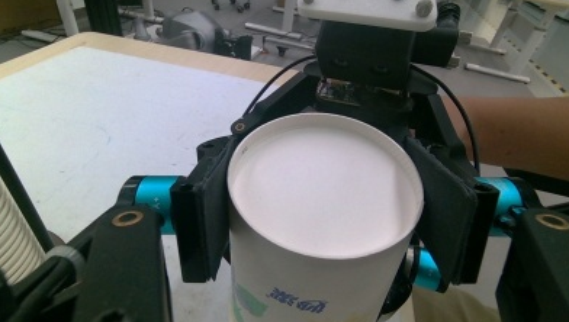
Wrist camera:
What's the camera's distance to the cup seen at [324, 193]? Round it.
0.09 meters
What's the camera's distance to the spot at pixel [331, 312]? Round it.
0.08 meters
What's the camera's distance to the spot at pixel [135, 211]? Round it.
0.07 meters
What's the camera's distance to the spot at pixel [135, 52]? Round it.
0.55 meters
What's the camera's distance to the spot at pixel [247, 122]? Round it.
0.16 meters
